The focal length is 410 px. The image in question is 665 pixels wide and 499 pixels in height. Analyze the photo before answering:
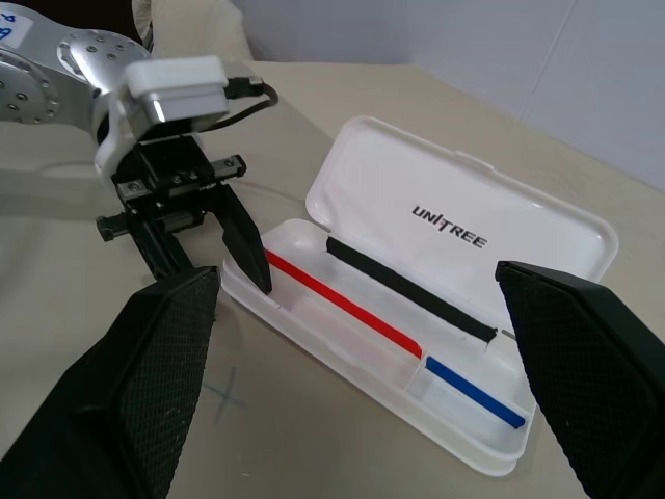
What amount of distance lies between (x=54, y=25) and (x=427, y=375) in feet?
0.982

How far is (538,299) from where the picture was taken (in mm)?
84

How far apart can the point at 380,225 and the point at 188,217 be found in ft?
0.415

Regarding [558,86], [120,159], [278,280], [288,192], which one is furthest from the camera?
[558,86]

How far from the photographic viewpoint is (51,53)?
0.224 metres

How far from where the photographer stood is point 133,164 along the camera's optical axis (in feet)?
0.708

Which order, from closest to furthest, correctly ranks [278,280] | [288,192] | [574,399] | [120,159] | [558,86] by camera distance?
[574,399]
[120,159]
[278,280]
[288,192]
[558,86]

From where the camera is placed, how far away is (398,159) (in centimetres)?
27.7

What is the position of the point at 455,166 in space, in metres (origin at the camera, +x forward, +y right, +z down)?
(0.260, 0.082, -0.052)

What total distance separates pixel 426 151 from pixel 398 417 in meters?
0.164

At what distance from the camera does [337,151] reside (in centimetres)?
30.1

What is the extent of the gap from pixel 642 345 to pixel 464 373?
0.196m

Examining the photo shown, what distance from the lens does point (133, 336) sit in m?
0.066

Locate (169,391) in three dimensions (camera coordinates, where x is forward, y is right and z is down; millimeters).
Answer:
(71, -28, 25)

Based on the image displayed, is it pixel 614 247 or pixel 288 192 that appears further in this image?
pixel 288 192

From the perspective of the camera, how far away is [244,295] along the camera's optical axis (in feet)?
0.853

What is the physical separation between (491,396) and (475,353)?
1.28 inches

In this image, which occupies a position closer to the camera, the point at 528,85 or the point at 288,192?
the point at 288,192

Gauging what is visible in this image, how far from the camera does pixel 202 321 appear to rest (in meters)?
0.091

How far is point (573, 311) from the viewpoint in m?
0.072

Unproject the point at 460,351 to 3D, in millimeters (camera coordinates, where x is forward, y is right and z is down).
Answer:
(260, 85, 65)

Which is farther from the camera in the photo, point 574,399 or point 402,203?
point 402,203

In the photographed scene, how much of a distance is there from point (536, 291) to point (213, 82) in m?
0.156
